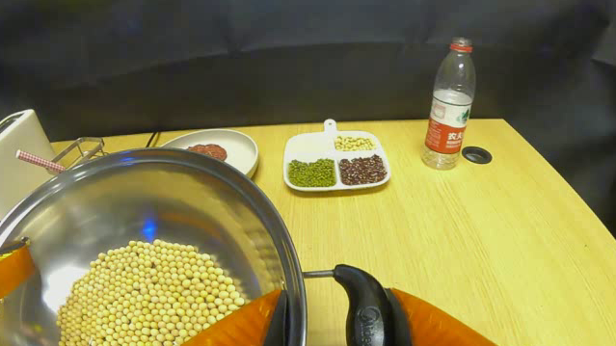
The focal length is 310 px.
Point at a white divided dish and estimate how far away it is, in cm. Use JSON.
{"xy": [312, 146], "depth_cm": 51.3}
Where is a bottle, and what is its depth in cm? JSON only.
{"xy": [454, 78], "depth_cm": 38.5}
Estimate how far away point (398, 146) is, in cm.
52.9
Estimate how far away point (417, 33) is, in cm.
49.0
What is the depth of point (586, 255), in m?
0.285
